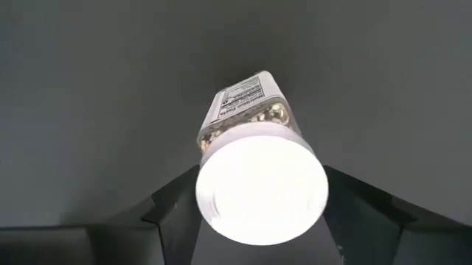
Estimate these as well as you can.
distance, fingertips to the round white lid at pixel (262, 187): 31 mm.
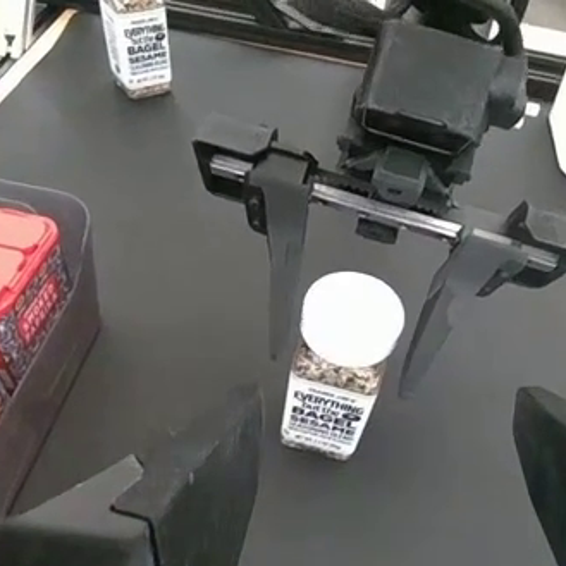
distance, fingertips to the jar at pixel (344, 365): 127 mm.
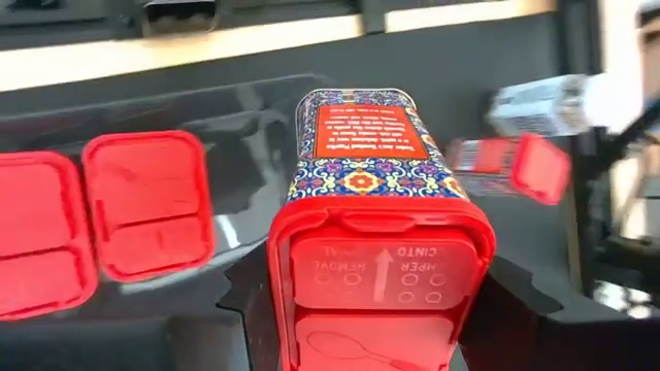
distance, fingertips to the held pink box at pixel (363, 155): 38 mm.
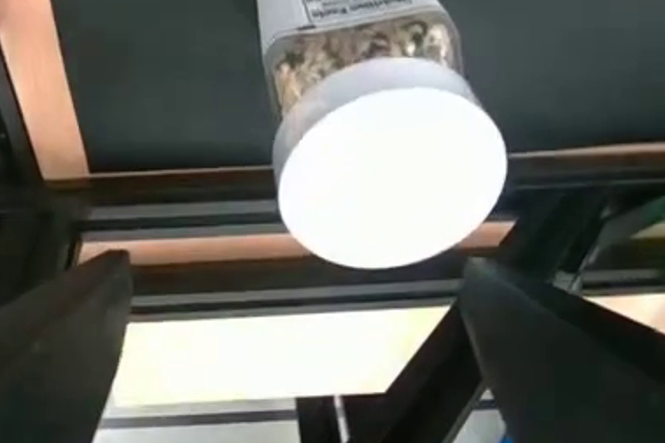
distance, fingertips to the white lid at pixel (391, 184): 24 mm.
